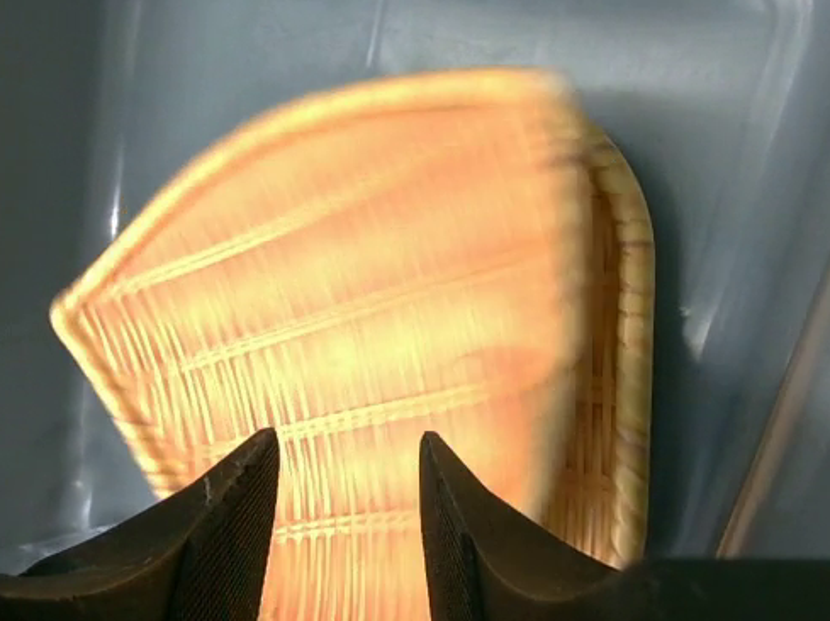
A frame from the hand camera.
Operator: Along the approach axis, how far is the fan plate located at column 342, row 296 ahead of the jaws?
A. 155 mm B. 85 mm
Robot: B. 85 mm
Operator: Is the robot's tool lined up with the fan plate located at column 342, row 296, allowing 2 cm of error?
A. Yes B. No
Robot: B. No
